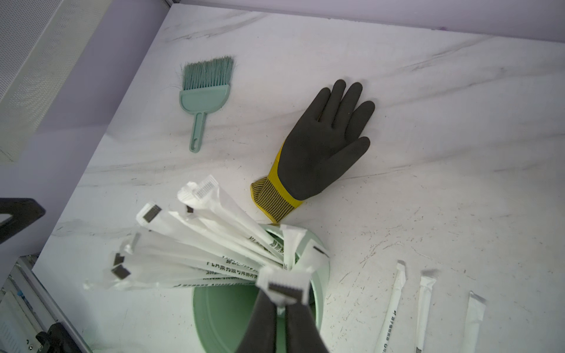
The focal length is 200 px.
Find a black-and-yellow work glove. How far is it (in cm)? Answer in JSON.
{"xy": [322, 147], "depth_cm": 30.3}
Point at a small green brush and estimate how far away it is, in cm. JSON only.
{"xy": [207, 76], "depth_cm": 42.0}
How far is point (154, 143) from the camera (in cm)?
43.1
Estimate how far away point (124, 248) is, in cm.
11.0
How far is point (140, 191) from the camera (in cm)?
41.1
